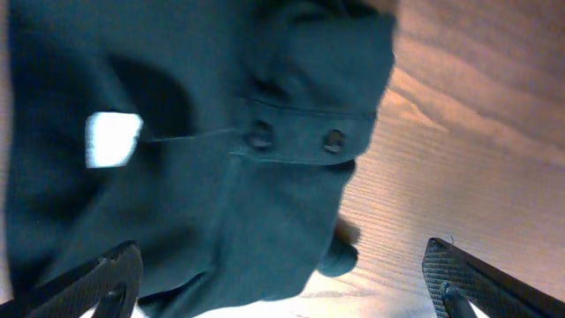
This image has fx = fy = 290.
Along where the gripper points, the separation between its tips and the dark cloth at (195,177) is 11.1 centimetres.
Along the tool axis, the white tag sits beyond the tool tip by 11.6 centimetres.
